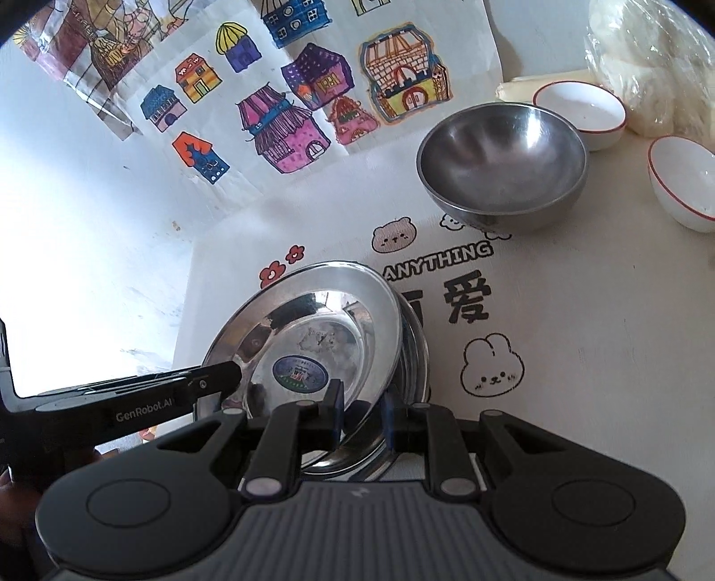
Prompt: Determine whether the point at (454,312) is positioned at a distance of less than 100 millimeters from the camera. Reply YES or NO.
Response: NO.

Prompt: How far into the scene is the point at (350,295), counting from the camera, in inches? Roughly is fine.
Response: 7 inches.

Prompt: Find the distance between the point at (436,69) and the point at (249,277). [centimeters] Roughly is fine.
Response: 29 centimeters.

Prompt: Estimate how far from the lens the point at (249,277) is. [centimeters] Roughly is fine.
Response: 33 centimeters.

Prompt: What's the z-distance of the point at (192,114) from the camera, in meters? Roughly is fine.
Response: 0.28 meters.

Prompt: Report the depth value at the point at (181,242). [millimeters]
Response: 450 millimeters.

